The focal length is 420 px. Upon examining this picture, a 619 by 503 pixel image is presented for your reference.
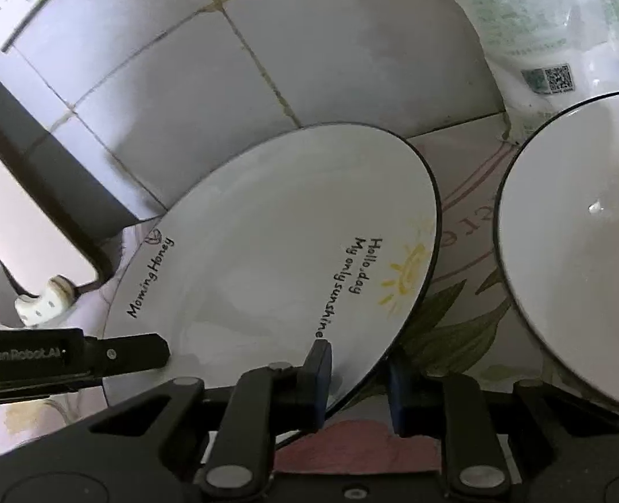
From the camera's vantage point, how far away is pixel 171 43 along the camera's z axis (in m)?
0.235

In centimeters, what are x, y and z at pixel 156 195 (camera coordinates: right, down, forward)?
(-13.2, -4.8, 35.0)

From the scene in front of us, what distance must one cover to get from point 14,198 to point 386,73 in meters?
0.306

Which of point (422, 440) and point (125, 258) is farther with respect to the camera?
point (125, 258)

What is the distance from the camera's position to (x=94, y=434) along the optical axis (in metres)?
0.065

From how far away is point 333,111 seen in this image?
26.1cm

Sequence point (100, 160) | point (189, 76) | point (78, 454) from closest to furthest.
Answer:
point (78, 454) < point (189, 76) < point (100, 160)

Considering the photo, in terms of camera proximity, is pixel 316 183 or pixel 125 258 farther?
pixel 125 258

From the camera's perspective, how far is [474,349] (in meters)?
0.159

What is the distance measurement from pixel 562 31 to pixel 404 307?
139 millimetres

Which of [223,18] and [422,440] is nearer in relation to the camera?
[422,440]

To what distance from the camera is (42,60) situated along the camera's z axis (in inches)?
9.66

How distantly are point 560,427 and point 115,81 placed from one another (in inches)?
12.11

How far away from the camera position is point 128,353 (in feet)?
0.620

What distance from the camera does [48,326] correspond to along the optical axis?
0.372m

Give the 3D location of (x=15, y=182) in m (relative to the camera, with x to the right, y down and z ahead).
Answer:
(-0.239, -0.055, 0.282)

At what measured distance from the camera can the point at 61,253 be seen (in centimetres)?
33.3

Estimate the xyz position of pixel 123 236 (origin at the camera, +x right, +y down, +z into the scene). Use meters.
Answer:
(-0.169, -0.014, 0.362)

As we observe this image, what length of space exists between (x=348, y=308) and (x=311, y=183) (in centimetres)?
8.8

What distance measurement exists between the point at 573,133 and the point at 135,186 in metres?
0.326

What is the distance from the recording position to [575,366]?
8.0cm

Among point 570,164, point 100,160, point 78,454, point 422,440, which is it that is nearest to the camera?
point 78,454

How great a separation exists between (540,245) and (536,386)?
0.052 meters
